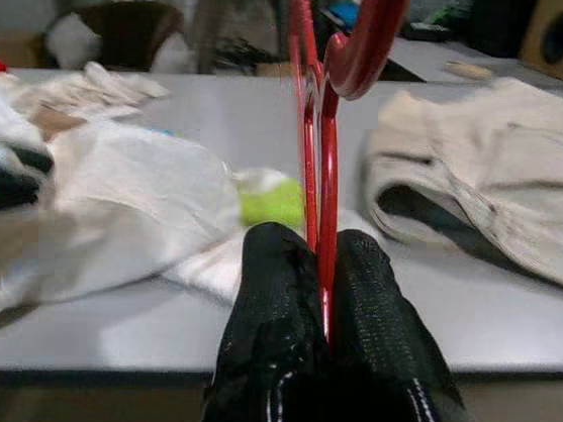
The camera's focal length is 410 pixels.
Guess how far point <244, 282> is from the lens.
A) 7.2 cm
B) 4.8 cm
A)
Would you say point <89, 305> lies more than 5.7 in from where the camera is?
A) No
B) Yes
B)
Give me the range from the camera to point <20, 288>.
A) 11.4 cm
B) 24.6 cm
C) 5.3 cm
B)
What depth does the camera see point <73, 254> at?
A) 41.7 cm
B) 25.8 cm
B)
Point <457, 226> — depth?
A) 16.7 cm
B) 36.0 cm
B)
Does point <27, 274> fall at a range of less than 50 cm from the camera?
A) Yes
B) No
A)
